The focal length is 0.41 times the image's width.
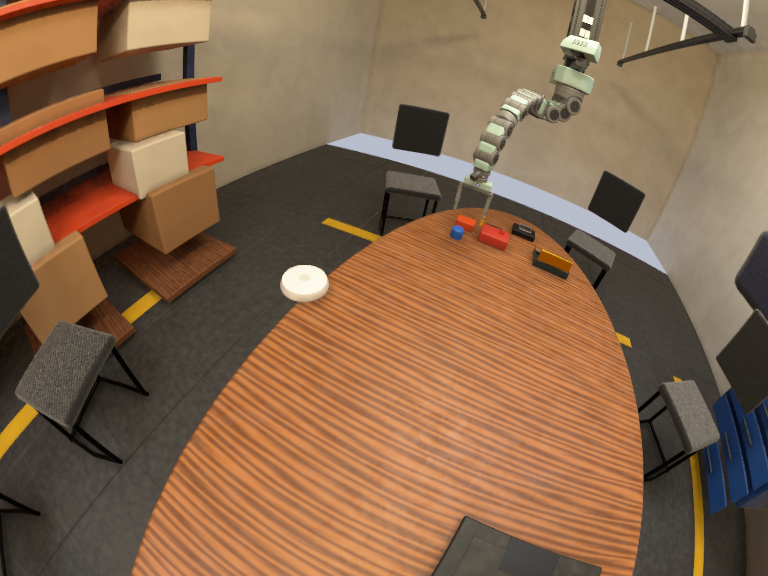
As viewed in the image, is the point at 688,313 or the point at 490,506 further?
the point at 688,313

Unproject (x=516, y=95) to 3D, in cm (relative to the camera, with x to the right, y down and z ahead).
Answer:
(53.9, -78.3, 104.0)

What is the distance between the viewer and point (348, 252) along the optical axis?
253.2 cm

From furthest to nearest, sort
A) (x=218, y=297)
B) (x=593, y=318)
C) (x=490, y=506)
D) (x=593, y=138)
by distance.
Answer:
(x=593, y=138) → (x=218, y=297) → (x=593, y=318) → (x=490, y=506)

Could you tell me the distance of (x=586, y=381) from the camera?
84.6 centimetres

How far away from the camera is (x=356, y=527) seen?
0.489m

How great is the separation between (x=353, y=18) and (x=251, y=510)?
5735mm

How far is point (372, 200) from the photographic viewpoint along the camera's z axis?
10.996 feet

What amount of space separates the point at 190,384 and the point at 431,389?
1347 millimetres

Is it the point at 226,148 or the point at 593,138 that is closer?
the point at 226,148

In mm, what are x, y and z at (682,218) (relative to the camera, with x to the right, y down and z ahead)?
(4772, -1111, 3351)

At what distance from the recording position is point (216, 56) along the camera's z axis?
2.223 meters

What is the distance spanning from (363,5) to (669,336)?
249.09 inches

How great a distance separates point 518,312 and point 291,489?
2.983 ft

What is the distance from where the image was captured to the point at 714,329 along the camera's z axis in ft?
7.201

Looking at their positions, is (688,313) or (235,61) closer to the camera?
(235,61)

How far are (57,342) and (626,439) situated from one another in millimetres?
2209

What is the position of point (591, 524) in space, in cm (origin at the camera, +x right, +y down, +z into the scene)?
(50.3, 57.3, 49.3)

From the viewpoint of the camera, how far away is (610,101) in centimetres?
356.8

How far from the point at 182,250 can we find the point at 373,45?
16.606 feet

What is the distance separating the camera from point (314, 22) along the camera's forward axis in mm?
3106

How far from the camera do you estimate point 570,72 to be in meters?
1.057

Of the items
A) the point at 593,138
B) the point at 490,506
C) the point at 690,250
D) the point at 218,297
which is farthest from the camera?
the point at 593,138
